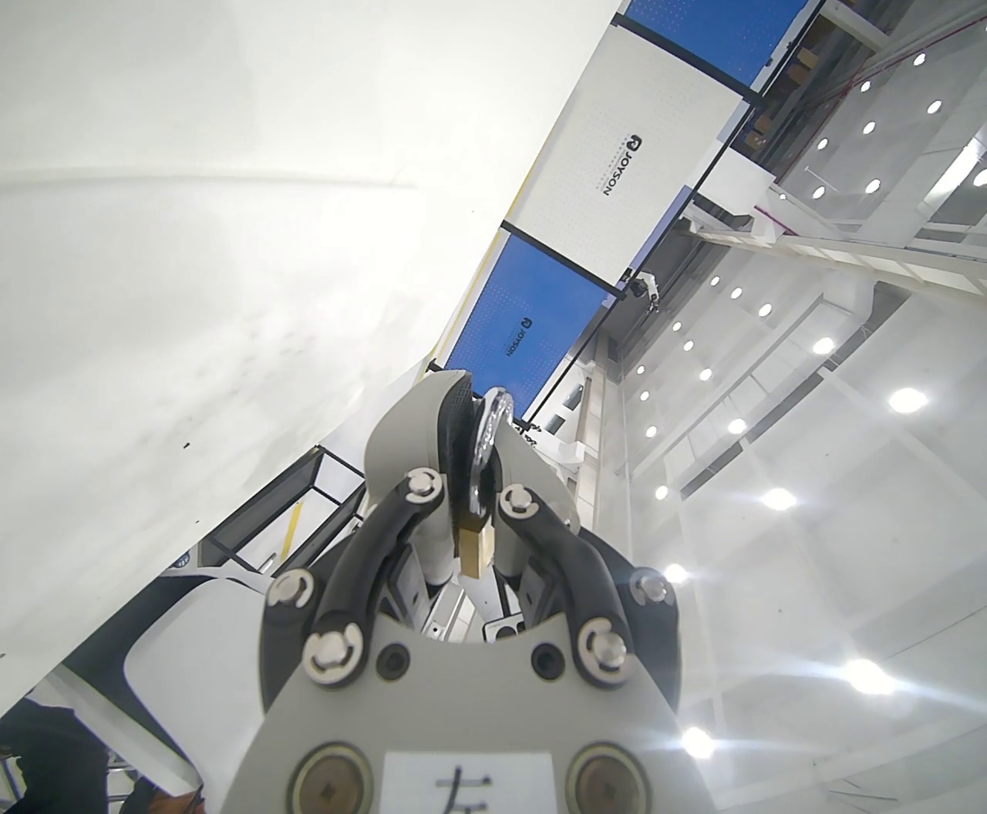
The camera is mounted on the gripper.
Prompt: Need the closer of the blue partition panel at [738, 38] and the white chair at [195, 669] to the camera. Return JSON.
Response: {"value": "white chair"}

